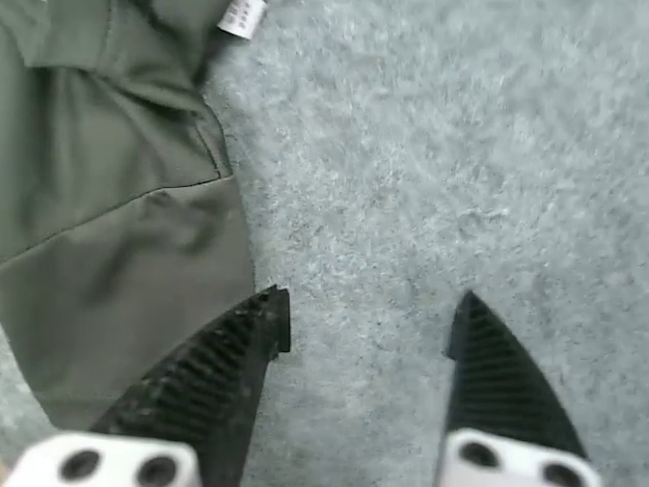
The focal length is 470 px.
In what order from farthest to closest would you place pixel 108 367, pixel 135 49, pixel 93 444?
pixel 108 367 > pixel 135 49 > pixel 93 444

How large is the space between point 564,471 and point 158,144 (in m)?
0.169

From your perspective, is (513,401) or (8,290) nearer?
(513,401)

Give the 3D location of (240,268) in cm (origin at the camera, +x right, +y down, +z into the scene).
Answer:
(-3.5, 1.0, 19.6)

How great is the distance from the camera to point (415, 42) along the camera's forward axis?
0.176 m

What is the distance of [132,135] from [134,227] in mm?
37

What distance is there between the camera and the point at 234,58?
178mm

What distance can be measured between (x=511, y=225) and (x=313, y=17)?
11.1cm

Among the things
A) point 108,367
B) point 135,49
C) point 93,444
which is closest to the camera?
point 93,444

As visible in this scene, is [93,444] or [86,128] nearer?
[93,444]

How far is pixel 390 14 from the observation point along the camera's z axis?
0.174 m

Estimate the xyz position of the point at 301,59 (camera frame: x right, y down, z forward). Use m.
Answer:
(-0.009, -0.070, 0.178)

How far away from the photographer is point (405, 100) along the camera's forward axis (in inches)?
7.11

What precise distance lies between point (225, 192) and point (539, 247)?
128 millimetres

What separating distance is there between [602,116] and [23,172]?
0.225 metres

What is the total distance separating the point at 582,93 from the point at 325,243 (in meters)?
0.112

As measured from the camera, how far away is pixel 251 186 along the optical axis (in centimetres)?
18.9

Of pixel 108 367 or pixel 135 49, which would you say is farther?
pixel 108 367

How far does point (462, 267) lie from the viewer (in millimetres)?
193

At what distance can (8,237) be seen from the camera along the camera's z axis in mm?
185

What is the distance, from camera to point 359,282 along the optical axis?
0.642 feet

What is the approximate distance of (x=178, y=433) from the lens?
0.082m

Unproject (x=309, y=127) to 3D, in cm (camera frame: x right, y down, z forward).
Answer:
(-0.6, -4.5, 18.3)
